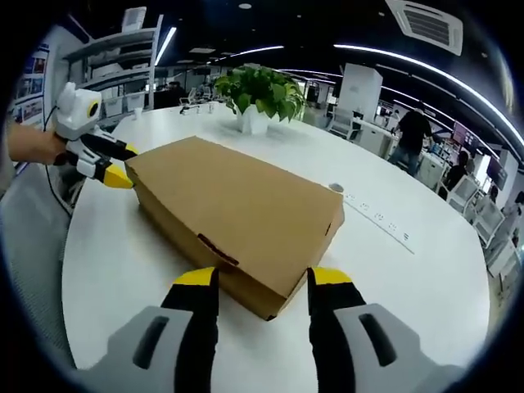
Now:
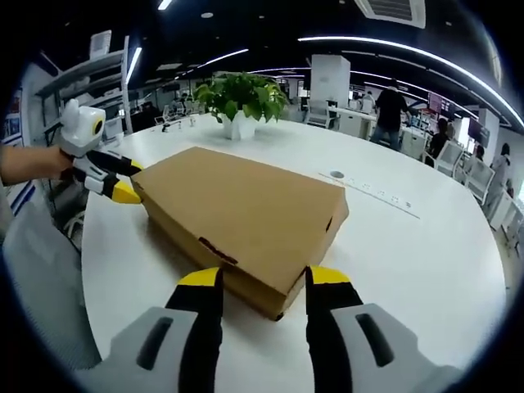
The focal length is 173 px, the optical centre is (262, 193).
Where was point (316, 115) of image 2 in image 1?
[339, 124]
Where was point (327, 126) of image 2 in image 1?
[348, 137]
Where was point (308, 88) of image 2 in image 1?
[337, 95]
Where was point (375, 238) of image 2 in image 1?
[355, 266]
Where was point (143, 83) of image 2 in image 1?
[174, 62]
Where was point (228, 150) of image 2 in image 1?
[234, 144]
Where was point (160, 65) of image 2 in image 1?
[194, 48]
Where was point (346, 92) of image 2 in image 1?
[374, 106]
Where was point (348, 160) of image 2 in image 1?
[354, 175]
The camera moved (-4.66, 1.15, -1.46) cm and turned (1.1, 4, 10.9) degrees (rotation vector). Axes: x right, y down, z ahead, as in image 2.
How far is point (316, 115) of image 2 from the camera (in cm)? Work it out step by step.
Match in image 1: (339, 124)
Lens distortion: too large to triangulate
Depth by eye ≈ 297.0 cm
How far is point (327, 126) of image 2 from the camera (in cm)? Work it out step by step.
Match in image 1: (348, 137)
Lens distortion: too large to triangulate
Depth by eye ≈ 288.2 cm
